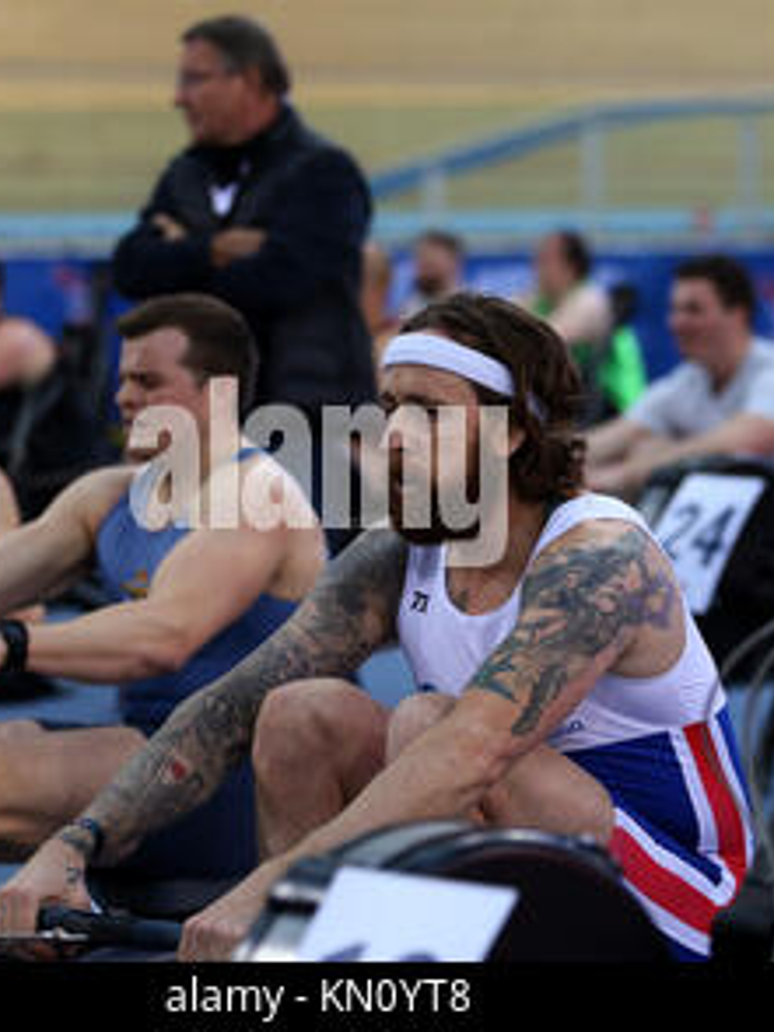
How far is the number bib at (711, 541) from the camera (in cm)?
994.5
